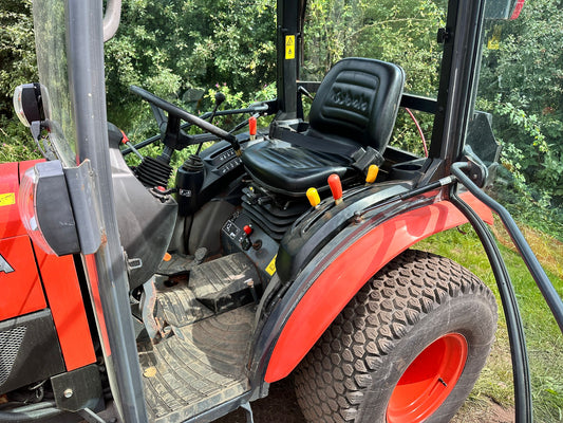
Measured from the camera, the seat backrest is 2.46 meters away.
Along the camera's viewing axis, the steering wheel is 2.31 meters out.
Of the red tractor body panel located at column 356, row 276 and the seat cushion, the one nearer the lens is the red tractor body panel.
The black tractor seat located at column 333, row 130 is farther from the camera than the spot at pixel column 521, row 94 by 0.86 meters.
